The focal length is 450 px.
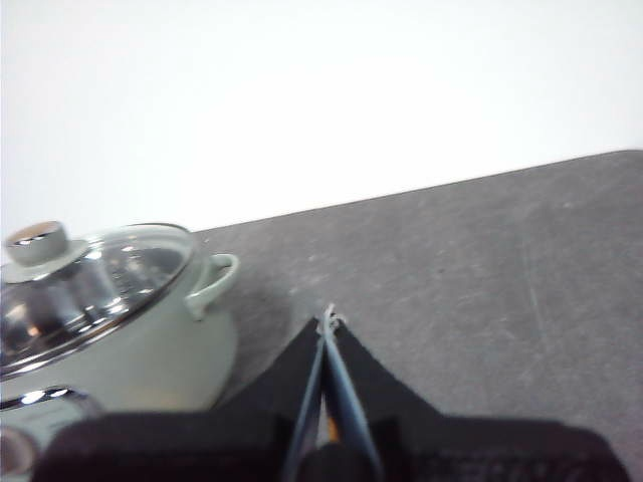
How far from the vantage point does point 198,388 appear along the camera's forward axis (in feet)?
1.229

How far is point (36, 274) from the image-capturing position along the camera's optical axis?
359mm

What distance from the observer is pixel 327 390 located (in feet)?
0.378

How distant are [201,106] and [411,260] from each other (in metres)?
0.434

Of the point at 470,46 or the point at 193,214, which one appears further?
the point at 193,214

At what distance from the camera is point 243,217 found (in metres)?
0.834

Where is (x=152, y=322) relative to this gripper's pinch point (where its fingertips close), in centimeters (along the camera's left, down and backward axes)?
(13.1, 3.6, -20.3)

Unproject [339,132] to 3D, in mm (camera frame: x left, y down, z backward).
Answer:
(-16, -178, -748)

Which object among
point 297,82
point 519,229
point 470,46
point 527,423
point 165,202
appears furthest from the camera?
point 165,202

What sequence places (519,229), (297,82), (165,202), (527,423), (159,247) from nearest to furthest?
(527,423) < (159,247) < (519,229) < (297,82) < (165,202)

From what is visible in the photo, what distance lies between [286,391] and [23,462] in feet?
1.048

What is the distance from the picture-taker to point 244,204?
82.1cm

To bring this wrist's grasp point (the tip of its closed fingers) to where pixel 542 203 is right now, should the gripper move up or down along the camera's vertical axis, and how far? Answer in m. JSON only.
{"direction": "up", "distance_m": 0.076}

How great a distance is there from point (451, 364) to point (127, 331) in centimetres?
26.6

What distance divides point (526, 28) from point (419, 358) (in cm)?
52.0

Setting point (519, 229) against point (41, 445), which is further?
point (519, 229)

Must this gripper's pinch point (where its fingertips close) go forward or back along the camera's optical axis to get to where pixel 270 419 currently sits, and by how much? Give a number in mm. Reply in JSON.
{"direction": "back", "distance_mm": 77}

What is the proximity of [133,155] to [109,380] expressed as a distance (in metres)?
0.568

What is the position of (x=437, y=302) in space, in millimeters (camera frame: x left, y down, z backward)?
(-115, 68, -483)

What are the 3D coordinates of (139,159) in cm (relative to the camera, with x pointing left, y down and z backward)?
(33.3, -14.1, -79.5)

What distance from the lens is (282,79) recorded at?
28.23 inches

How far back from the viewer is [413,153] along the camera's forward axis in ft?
2.474

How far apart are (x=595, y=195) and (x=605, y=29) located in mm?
244

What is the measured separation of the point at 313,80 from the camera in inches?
28.12

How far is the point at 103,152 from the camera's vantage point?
31.25 inches

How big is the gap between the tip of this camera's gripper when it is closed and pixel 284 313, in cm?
40.6

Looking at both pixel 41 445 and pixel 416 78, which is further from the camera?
pixel 416 78
